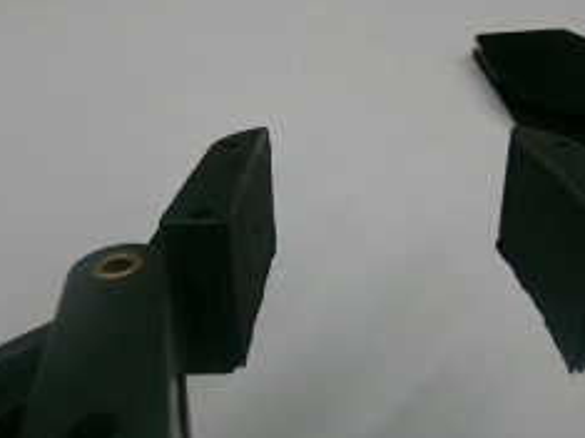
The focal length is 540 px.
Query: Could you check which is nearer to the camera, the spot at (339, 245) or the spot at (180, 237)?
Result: Weighing the spot at (339, 245) against the spot at (180, 237) for camera distance, the nearer is the spot at (180, 237).
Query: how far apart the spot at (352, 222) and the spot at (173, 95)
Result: Measured in 3D, the distance from the spot at (352, 222) to the spot at (173, 95) is 0.106 metres.
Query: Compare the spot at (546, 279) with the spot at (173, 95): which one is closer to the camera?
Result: Of the spot at (546, 279) and the spot at (173, 95), the shallower in depth is the spot at (546, 279).
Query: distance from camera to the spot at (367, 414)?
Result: From where the picture was taken, the spot at (367, 414) is about 0.144 metres away.
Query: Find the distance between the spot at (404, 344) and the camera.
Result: From where the picture was taken, the spot at (404, 344) is about 0.157 metres away.
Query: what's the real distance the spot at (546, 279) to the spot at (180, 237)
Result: The spot at (546, 279) and the spot at (180, 237) sit about 0.059 metres from each other.
